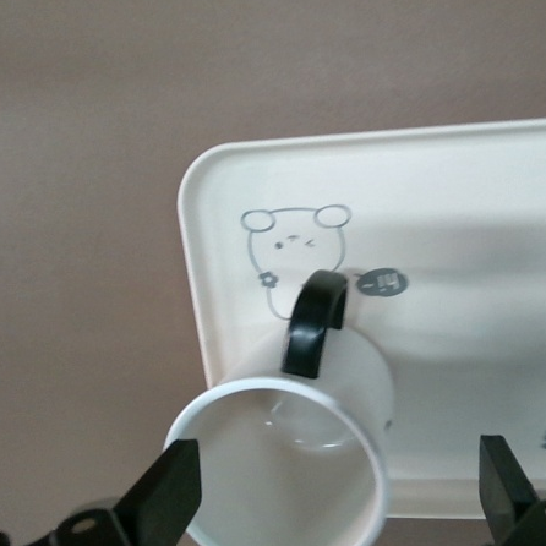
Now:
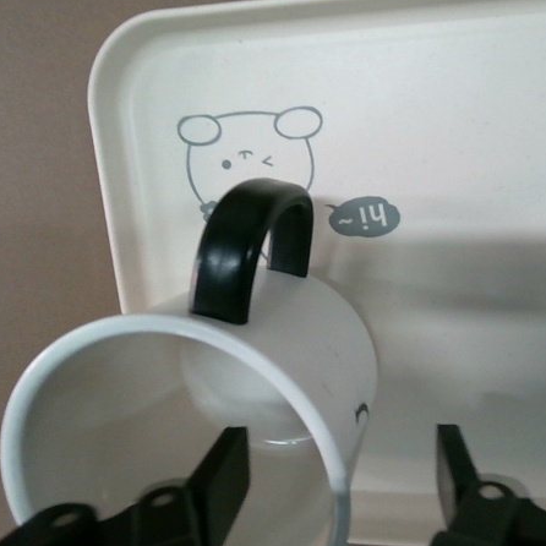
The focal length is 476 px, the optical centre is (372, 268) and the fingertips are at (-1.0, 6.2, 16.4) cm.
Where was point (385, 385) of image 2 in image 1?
[400, 402]
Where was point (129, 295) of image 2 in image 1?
[207, 342]
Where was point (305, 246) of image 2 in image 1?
[342, 308]
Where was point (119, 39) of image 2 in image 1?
[201, 162]
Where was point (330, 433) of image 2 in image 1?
[375, 448]
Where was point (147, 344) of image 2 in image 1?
[248, 395]
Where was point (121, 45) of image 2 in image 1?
[202, 165]
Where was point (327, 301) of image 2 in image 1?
[359, 347]
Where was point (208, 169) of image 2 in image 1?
[265, 248]
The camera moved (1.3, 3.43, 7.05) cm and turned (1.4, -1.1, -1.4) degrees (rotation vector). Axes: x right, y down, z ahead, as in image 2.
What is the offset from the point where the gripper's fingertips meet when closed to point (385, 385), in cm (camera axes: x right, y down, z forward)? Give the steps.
In image 1: (400, 402)
Lens distortion: small
With the camera's turn undone = (400, 402) rotated by (-1.4, 1.1, 1.4) degrees = (406, 416)
Disparity in y = 416 - 385 = 31 px
Pixels from centre = 416 - 268 = 148 px
Depth = (focal length × move down - pixels from centre × move ahead) / disparity = (476 × 3.43 - 148 × 7.05) / 31 = (1632.68 - 1043.4) / 31 = 589.28 / 31 = 19.0 cm
Right of the camera = (x - centre x) × depth / focal length = (385 - 372) × 19.0 / 476 = 0.5 cm
Down from the camera = (y - centre y) × depth / focal length = (385 - 268) × 19.0 / 476 = 4.7 cm
From the fingertips = (right, down, depth) - fingertips = (0.5, 4.7, 19.0) - (-1.0, 6.2, 16.4) = (1.5, -1.5, 2.6) cm
Would the fingertips close on that exact spot? no
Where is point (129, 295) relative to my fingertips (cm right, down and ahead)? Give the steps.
In image 1: (207, 342)
Lens distortion: small
With the camera's turn undone = (207, 342) rotated by (-1.4, 1.1, 1.4) degrees = (215, 349)
Disparity in x = 215 - 129 = 86 px
Pixels from centre = 215 - 372 = -157 px
Depth = (focal length × move right - pixels from centre × move ahead) / disparity = (476 × 1.3 - (-157) × 7.05) / 86 = (618.8 - (-1106.85)) / 86 = 1725.65 / 86 = 20.1 cm
Right of the camera ≈ -10.4 cm
Down from the camera ≈ 1.2 cm
From the fingertips = (right, down, depth) - fingertips = (-10.4, 1.2, 20.1) - (-1.0, 6.2, 16.4) = (-9.4, -5.0, 3.7) cm
Would the fingertips close on that exact spot? no
